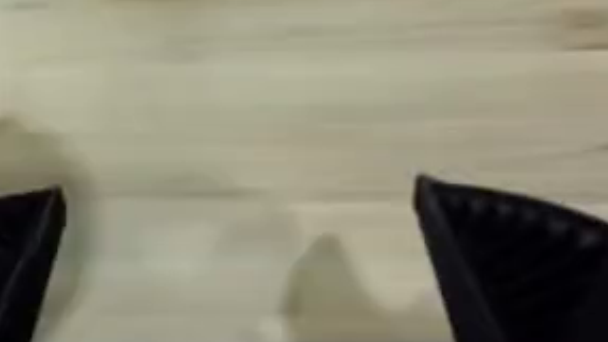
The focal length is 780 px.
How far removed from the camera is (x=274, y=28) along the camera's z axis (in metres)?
0.51

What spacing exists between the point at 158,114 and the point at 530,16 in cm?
24.3

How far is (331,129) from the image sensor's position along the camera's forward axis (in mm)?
495

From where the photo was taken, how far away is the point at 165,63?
51.2 cm

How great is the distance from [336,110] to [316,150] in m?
0.03

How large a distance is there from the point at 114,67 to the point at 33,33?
0.218ft

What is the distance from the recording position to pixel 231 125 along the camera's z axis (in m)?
0.50

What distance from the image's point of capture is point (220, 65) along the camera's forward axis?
508 mm

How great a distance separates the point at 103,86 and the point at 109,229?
0.316 ft

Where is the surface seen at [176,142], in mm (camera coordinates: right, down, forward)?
(-84, -19, 504)

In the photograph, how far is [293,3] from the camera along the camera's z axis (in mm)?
510

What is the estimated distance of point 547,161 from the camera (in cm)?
47.9

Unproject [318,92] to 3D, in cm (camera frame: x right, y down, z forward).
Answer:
(0.9, -5.0, 49.9)

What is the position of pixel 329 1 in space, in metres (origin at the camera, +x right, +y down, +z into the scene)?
(0.016, -0.111, 0.508)

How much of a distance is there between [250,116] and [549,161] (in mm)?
183

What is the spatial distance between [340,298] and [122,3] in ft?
0.80

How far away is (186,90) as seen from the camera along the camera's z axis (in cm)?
50.8

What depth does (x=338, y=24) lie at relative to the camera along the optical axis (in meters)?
0.51
